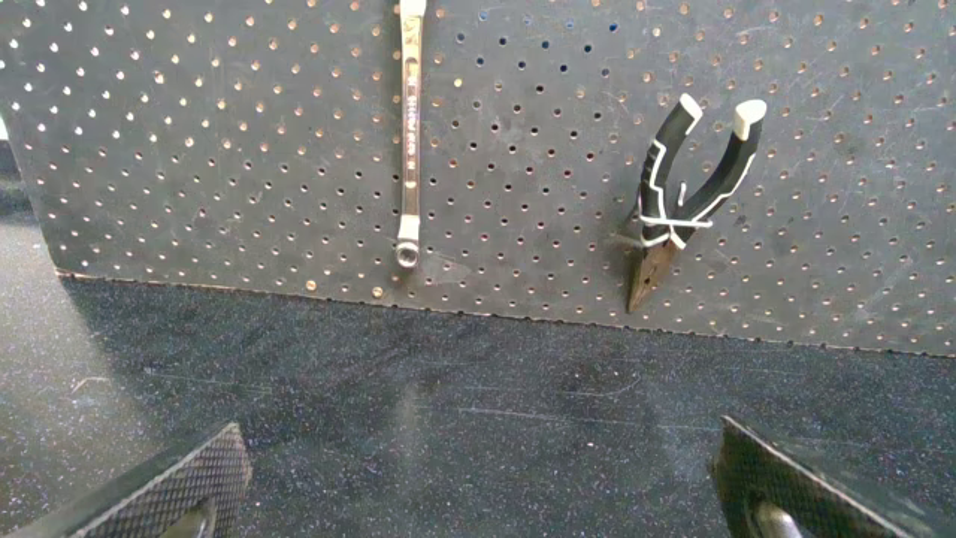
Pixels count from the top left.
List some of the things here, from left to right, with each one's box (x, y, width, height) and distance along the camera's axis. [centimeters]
black pegboard: [0, 0, 956, 354], 33.3 cm
silver metal wrench: [396, 0, 31, 269], 32.8 cm
black and white pliers: [627, 94, 139, 218], 30.8 cm

